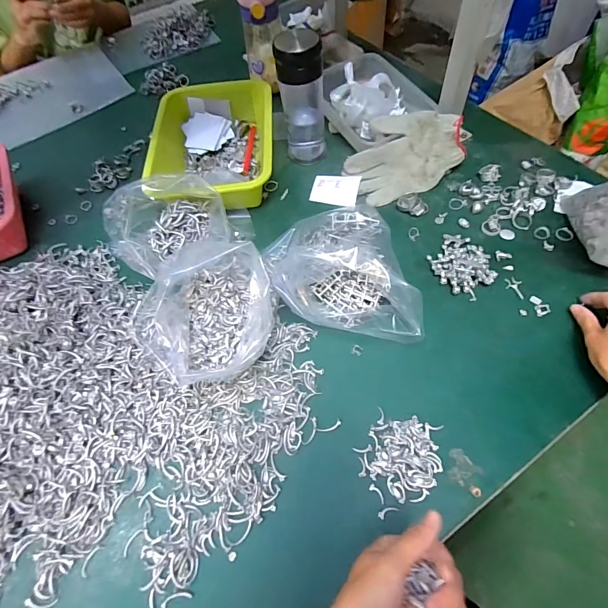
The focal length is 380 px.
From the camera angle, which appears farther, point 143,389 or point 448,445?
point 143,389

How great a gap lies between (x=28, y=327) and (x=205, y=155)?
38.4 cm

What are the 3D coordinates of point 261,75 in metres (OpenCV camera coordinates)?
(-0.080, -0.431, 0.706)

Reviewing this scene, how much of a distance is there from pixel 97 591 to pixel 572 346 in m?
0.568

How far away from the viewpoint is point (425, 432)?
15.80 inches

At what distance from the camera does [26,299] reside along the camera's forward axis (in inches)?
18.87

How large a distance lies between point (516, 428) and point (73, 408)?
0.497m

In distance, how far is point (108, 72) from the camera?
2.704 feet

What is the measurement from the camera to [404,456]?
15.41 inches

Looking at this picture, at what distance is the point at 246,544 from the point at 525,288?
1.446ft

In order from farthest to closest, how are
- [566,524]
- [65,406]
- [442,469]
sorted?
[566,524]
[65,406]
[442,469]

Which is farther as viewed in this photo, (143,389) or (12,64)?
(12,64)

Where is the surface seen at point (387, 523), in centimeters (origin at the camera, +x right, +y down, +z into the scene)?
(8.2, 21.4, 36.5)

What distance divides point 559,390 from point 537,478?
70.9 cm

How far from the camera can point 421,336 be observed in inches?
16.60

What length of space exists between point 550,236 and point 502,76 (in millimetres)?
1594

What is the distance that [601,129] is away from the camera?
1153 millimetres

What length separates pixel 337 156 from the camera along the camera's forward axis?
64.8 centimetres

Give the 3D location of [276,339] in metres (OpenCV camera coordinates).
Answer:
(-0.035, 0.044, 0.474)

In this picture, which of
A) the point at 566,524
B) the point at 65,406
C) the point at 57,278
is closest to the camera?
the point at 65,406

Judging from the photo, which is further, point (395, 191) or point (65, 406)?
point (395, 191)

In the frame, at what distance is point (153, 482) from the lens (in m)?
0.409

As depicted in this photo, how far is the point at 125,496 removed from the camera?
40.4cm
